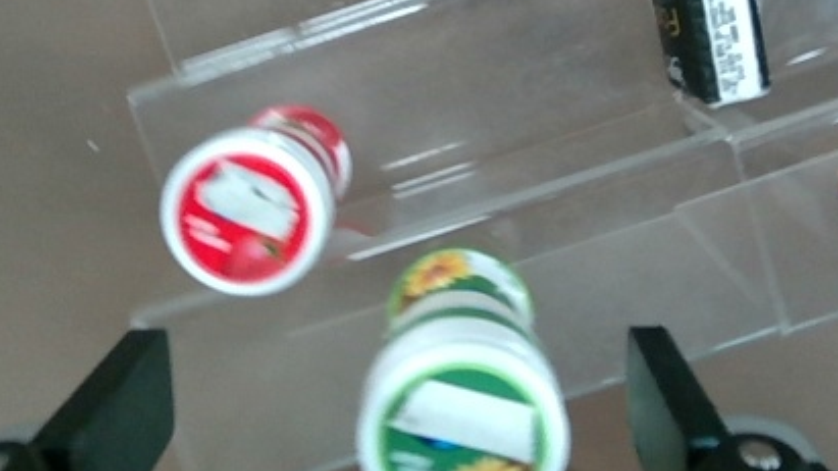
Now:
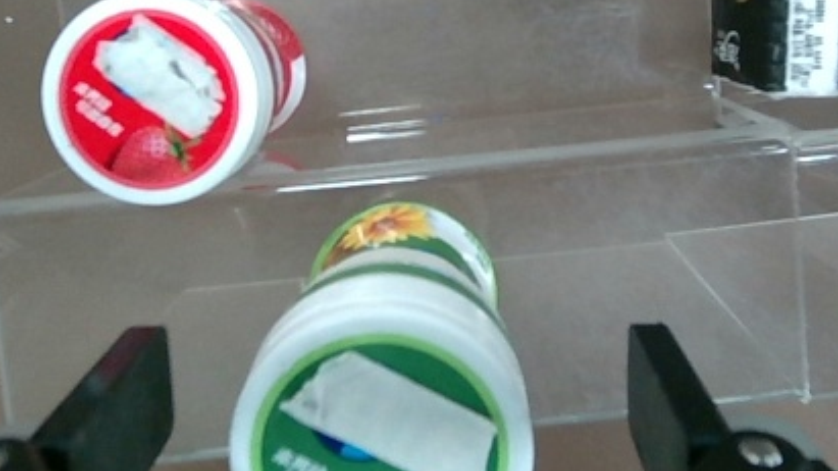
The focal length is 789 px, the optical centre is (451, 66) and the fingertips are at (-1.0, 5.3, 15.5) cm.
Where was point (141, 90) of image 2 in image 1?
[236, 214]
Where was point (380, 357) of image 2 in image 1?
[448, 380]
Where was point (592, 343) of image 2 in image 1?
[612, 324]
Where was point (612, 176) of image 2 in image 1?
[598, 197]
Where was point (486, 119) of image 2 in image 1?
[500, 158]
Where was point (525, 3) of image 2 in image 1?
[510, 59]
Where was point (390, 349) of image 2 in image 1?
[453, 373]
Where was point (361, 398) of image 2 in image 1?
[441, 409]
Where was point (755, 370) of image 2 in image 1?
[742, 317]
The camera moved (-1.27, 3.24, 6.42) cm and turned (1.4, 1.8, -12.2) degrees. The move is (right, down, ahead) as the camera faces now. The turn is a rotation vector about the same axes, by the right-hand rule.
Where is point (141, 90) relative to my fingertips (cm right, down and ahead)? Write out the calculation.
Match in image 1: (236, 214)
Lens distortion: small
With the camera's turn undone = (236, 214) rotated by (-1.4, -1.8, 12.2) degrees = (179, 183)
Shift in y = 183 - 90 = 93 px
Pixels from centre = 183 - 66 = 117 px
Depth = (focal length * move down - pixels from centre * move ahead) / shift = (789 * 3.24 - 117 * 6.42) / 93 = (2556.36 - 751.14) / 93 = 1805.22 / 93 = 19.4 cm
Right of the camera = (x - centre x) * depth / focal length = (141 - 451) * 19.4 / 789 = -7.6 cm
Down from the camera = (y - centre y) * depth / focal length = (90 - 66) * 19.4 / 789 = 0.6 cm
From the fingertips = (right, down, depth) - fingertips = (-7.6, 0.6, 19.4) - (-1.0, 5.3, 15.5) = (-6.6, -4.7, 3.9) cm
Between the fingers? no
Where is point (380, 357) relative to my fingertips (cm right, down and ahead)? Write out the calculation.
Match in image 1: (448, 380)
Lens distortion: small
With the camera's turn undone = (448, 380) rotated by (-1.4, -1.8, 12.2) degrees = (354, 393)
Shift in y = 393 - 357 = 36 px
Pixels from centre = 393 - 66 = 327 px
Depth = (focal length * move down - pixels from centre * move ahead) / shift = (789 * 3.24 - 327 * 6.42) / 36 = (2556.36 - 2099.34) / 36 = 457.02 / 36 = 12.7 cm
Right of the camera = (x - centre x) * depth / focal length = (380 - 451) * 12.7 / 789 = -1.1 cm
Down from the camera = (y - centre y) * depth / focal length = (357 - 66) * 12.7 / 789 = 4.7 cm
From the fingertips = (right, down, depth) - fingertips = (-1.1, 4.7, 12.7) - (-1.0, 5.3, 15.5) = (-0.1, -0.6, -2.8) cm
Between the fingers? maybe
